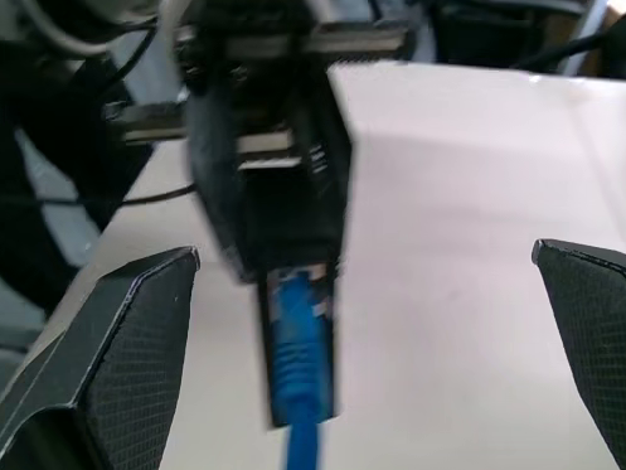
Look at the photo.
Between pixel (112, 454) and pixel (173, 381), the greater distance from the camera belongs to pixel (173, 381).
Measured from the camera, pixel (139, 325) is 7.3 centimeters away.
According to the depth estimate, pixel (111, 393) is 6.5 centimeters from the camera.
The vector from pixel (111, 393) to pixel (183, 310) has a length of 3.1 centimeters.
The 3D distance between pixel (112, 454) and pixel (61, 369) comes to 1.3 centimeters.
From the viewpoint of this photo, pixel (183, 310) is 9.5 centimeters away.
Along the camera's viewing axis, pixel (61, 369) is 6.2 centimeters out.
